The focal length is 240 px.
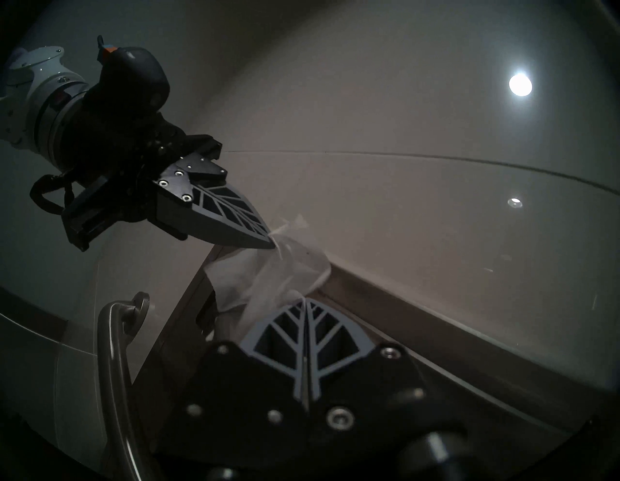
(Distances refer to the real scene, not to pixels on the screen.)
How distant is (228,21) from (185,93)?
434 mm

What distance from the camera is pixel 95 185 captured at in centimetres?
12.0

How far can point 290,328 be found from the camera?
0.303 ft

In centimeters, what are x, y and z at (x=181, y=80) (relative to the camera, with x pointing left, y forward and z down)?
(59.9, 100.4, -75.5)

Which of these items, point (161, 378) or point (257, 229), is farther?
point (161, 378)

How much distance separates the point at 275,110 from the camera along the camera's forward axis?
0.46 metres

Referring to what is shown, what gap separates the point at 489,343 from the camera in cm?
10.8

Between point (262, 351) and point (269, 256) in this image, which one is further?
point (269, 256)

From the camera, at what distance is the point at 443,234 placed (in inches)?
6.16

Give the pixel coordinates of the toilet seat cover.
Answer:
[268,285]

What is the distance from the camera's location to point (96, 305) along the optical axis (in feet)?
2.16

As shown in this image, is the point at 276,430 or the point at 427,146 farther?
the point at 427,146

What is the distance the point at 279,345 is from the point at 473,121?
0.23 metres

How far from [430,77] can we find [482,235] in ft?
0.69

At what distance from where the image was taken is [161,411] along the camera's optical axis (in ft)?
0.75

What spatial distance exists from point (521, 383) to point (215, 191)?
0.711 feet

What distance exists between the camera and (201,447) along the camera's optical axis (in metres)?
0.04

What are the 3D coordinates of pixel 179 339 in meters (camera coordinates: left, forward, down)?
(0.156, 0.273, 0.125)
